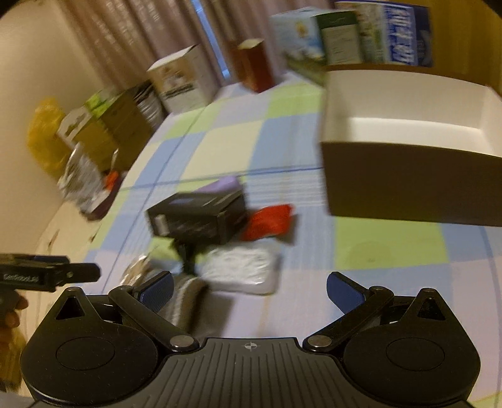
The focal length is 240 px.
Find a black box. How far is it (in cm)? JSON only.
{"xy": [187, 217], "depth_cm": 28.6}
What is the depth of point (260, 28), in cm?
110.0
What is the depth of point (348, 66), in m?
0.326
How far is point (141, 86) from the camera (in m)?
1.361
